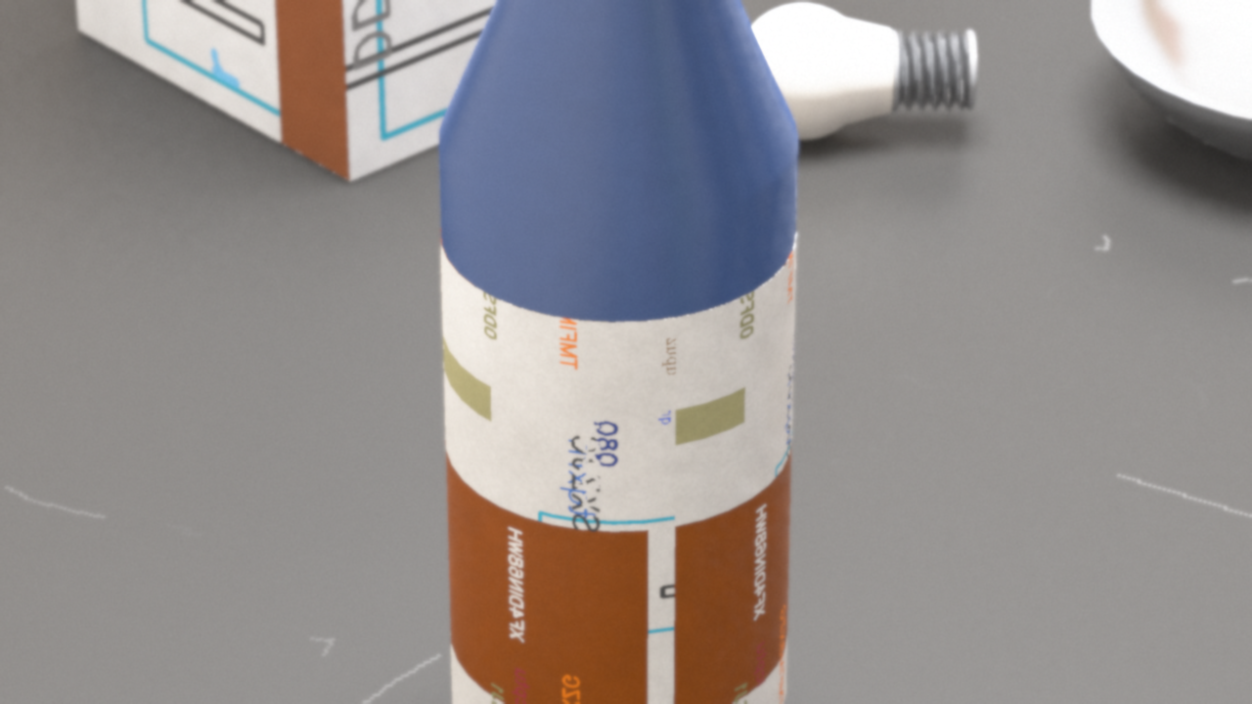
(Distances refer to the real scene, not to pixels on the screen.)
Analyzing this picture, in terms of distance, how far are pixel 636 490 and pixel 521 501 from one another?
1.8cm

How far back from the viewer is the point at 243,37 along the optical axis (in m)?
0.888

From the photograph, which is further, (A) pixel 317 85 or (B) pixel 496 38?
(A) pixel 317 85

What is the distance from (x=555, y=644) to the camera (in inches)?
26.32

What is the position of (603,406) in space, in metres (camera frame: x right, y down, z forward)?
(-0.003, 0.008, 0.644)

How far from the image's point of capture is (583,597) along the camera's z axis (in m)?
0.662

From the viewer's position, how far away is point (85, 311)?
835 mm

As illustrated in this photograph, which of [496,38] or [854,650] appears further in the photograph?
[854,650]

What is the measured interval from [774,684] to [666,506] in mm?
49

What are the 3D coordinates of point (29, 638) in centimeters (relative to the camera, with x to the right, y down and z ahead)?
(-10.1, 4.8, 74.2)

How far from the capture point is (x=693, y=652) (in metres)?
0.670

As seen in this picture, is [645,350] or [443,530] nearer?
[645,350]

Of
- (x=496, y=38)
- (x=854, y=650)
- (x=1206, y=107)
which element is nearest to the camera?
(x=496, y=38)

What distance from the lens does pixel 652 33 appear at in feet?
2.050

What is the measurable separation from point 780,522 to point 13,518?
165 millimetres

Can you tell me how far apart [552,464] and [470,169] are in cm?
4.7

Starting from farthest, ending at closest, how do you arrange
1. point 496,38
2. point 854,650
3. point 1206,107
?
1. point 1206,107
2. point 854,650
3. point 496,38

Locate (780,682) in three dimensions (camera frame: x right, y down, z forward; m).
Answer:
(0.024, 0.052, 0.693)

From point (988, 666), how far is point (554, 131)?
154mm

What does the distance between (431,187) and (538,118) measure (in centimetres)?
24.9

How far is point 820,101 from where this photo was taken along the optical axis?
0.878 m

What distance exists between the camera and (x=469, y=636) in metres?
0.682

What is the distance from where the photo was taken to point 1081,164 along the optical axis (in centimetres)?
88.5
